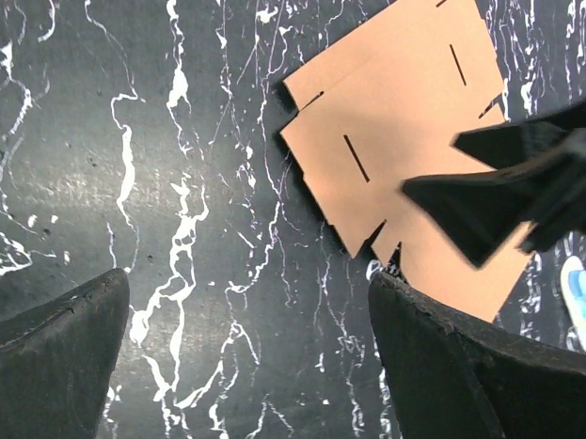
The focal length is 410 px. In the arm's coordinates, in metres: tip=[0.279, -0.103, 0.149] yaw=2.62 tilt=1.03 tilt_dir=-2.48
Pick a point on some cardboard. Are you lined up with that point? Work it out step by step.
Cardboard: pixel (386, 96)
Spot straight below the gripper: (138, 263)
Gap right in the picture ≈ 0.230 m
Gap up in the picture ≈ 0.153 m
Picture right, in the arm's axes = (cos(yaw), sin(yaw)) = (cos(2.62), sin(2.62)) = (-0.867, 0.498)
Picture up, in the arm's axes = (-sin(yaw), cos(yaw)) = (-0.498, -0.867)
Move = gap right * picture right + gap up * picture up = 0.230 * (-0.867, 0.498) + 0.153 * (-0.498, -0.867) = (-0.276, -0.018) m
Goal = tip + move = (0.279, -0.103) + (-0.276, -0.018) = (0.003, -0.121) m
Length of the move = sqrt((-0.276)^2 + (-0.018)^2) = 0.277 m
Lined up (within 0.02 m)? 0.277 >= 0.02, so no
